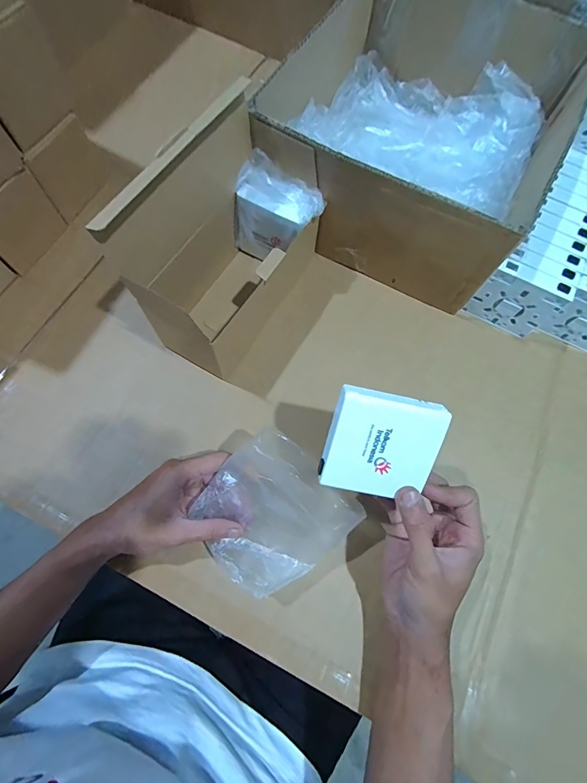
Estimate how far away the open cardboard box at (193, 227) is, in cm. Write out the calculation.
Edges: (86, 230), (245, 79)
Physical size ≈ 23.1 cm
Apparent size = √((245 - 86)² + (230 - 79)²) = 219 px
Focal length ≈ 370 px
Depth = focal length × physical size / apparent size = 370 × 23.1 / 219 = 39.0 cm
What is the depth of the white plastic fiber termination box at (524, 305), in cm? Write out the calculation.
Edges: (463, 307), (586, 337)
Physical size ≈ 15.2 cm
Apparent size = √((586 - 463)² + (337 - 307)²) = 127 px
Depth = focal length × physical size / apparent size = 370 × 15.2 / 127 = 44.3 cm
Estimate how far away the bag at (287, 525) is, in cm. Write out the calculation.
Edges: (313, 461), (218, 565)
Physical size ≈ 13.2 cm
Apparent size = √((313 - 218)² + (565 - 461)²) = 141 px
Depth = focal length × physical size / apparent size = 370 × 13.2 / 141 = 34.6 cm
